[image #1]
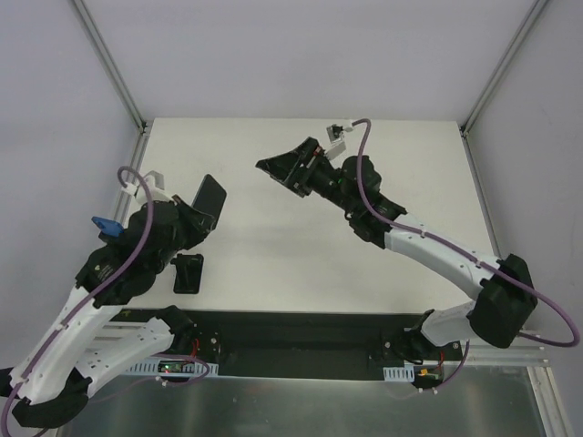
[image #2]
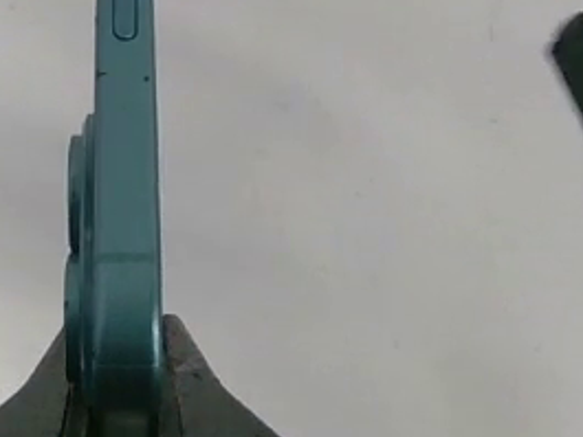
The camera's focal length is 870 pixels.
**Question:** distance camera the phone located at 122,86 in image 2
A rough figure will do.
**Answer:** Approx. 0.11 m.

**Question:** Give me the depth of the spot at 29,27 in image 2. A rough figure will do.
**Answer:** Approx. 0.43 m.

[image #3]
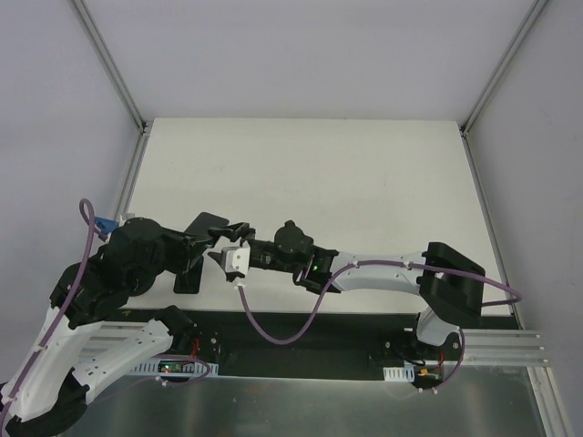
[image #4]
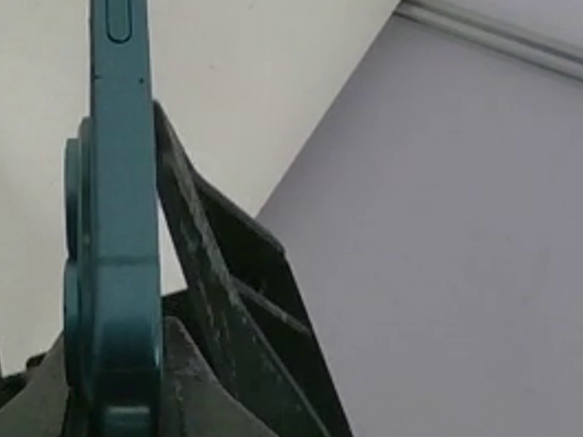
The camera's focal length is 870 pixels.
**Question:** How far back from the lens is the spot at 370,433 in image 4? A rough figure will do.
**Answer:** Approx. 0.93 m.

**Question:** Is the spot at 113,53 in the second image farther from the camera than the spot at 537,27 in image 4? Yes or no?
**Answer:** No.

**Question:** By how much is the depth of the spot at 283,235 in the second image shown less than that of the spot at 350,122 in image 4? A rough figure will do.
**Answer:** 0.56 m.

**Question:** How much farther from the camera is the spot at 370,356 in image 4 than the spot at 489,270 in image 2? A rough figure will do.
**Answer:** 0.30 m.

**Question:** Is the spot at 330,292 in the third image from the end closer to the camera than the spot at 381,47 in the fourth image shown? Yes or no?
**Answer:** Yes.

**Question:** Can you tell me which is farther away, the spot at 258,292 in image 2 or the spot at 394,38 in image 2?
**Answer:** The spot at 394,38 in image 2.

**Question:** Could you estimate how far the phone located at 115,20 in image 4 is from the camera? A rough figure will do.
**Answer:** Approx. 0.12 m.

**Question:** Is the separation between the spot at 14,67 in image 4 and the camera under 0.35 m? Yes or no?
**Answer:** No.

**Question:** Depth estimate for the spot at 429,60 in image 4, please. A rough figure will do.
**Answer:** Approx. 1.11 m.

